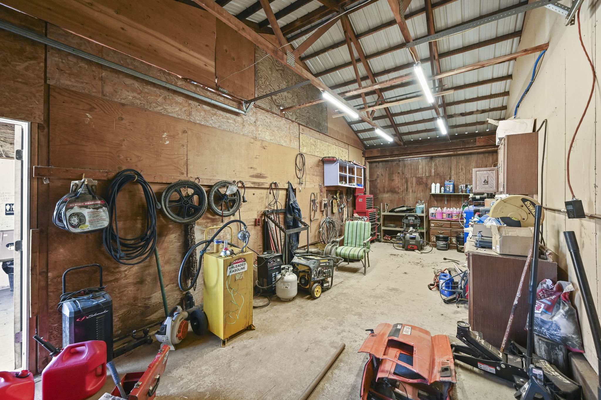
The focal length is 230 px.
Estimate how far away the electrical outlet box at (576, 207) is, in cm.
146.3
